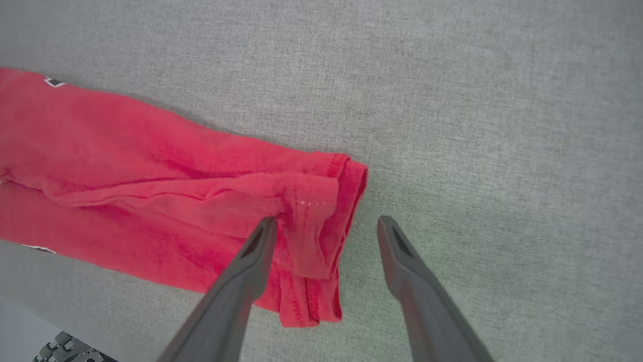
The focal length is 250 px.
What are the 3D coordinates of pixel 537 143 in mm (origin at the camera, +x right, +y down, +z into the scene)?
(114, -30, 129)

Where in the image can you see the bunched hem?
(322, 220)

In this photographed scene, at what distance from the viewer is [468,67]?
0.449 ft

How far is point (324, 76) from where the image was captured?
151 mm

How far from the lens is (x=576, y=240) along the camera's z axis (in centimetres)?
12.4

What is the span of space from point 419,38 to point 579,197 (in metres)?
0.122

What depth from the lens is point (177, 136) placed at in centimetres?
14.5

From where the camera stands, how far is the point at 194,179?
147 mm

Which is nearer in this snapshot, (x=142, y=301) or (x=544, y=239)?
(x=544, y=239)

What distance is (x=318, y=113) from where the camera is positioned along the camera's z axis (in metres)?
0.150

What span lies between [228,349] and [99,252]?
0.557 feet

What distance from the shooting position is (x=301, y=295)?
0.136 meters

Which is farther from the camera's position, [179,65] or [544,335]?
[179,65]

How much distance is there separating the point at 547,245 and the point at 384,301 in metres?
0.091

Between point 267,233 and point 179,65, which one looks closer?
point 267,233

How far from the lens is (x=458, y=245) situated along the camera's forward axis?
13.5 cm

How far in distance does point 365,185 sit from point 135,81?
0.604 ft

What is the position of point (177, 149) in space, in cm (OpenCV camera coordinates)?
(-8.5, -3.0, 14.5)
